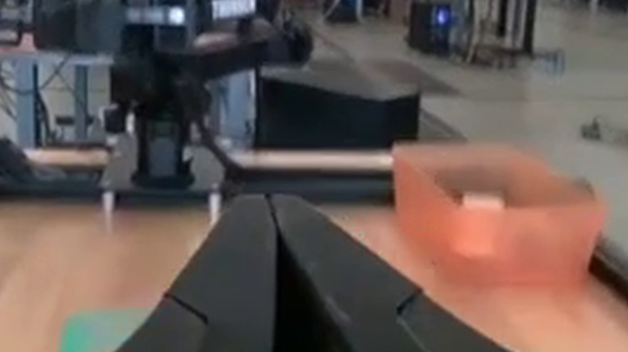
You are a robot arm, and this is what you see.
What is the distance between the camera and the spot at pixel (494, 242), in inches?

25.1 inches from the camera.

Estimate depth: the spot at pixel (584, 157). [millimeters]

Looks like 4341 millimeters.

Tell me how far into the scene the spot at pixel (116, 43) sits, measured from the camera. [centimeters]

I'd say 61.0 centimeters.

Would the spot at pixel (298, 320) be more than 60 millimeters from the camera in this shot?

yes

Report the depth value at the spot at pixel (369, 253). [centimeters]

8.7 centimeters, roughly.

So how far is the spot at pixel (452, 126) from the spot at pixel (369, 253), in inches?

Somewhere around 176.9 inches.

